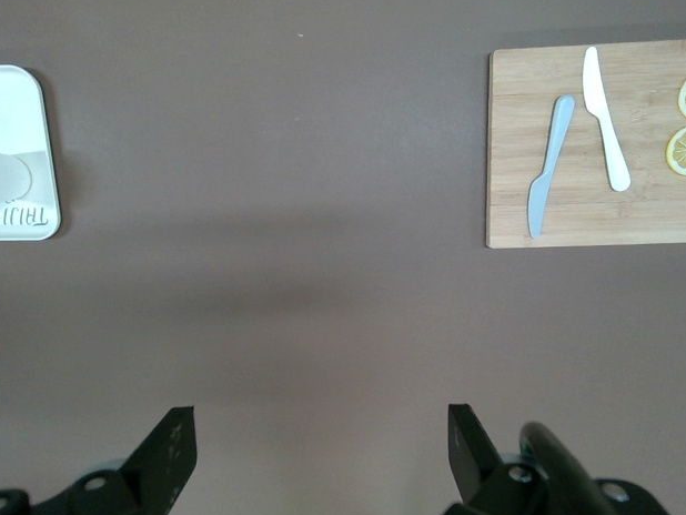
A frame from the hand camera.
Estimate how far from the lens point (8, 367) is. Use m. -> about 0.633 m
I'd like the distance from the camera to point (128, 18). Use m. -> about 0.526 m
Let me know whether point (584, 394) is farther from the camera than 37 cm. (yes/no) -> yes
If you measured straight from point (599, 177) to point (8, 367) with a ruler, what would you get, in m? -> about 0.856 m
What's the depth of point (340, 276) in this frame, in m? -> about 0.577 m
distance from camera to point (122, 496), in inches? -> about 3.9 in
